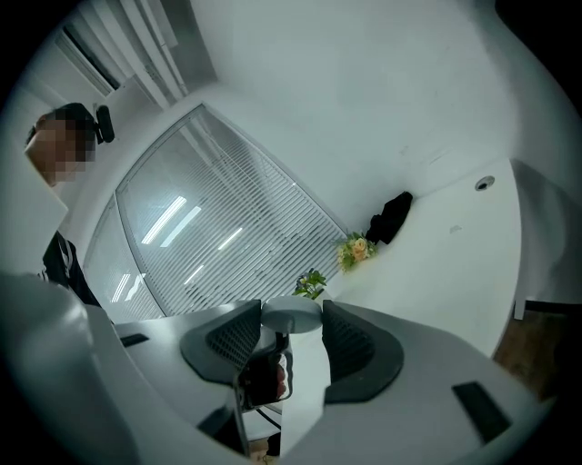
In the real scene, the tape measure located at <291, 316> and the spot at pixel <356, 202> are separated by 27.0in, point to point.
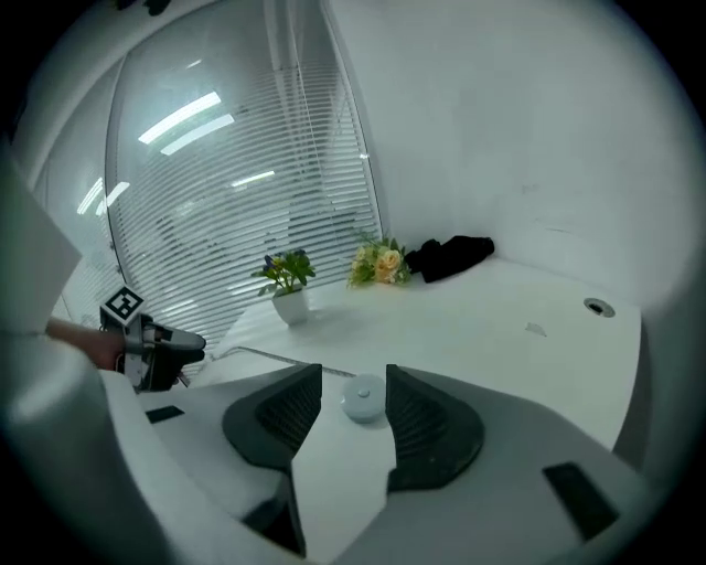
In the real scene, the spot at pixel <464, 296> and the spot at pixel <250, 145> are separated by 28.8in, point to point.
